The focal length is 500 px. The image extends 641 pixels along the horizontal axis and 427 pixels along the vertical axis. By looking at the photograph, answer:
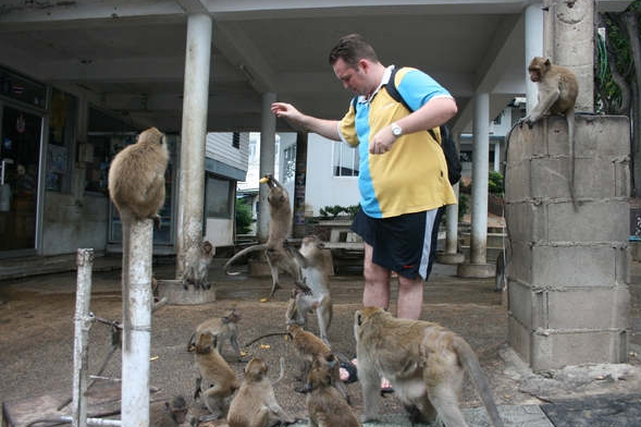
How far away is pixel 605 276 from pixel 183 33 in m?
7.77

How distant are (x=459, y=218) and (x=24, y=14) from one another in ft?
61.9

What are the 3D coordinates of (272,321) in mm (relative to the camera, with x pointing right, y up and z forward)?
(-485, -1097, 5087)

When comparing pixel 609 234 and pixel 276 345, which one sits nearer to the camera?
pixel 609 234

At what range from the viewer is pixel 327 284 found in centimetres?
482

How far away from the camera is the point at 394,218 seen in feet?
10.1

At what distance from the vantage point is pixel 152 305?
2070mm

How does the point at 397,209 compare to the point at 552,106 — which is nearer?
the point at 397,209

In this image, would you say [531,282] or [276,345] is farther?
[276,345]

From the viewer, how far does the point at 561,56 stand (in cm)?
373

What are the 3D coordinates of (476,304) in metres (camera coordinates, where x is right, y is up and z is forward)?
(1.98, -1.16, 6.40)

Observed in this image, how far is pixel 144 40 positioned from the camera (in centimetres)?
917

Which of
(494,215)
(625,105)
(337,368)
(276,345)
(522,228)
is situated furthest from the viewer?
(494,215)

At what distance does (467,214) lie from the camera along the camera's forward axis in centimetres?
2553

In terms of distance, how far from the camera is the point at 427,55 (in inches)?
381

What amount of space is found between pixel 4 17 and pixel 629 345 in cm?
879

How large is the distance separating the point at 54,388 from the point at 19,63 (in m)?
8.20

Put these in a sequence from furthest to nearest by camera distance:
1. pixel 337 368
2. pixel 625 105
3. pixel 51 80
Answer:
pixel 625 105 → pixel 51 80 → pixel 337 368

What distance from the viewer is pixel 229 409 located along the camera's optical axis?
9.65 feet

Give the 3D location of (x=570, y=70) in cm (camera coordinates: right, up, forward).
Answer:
(183, 104, 368)

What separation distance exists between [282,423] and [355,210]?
15.2 m

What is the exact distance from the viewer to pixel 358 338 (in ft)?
9.02

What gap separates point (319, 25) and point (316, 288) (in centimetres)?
530
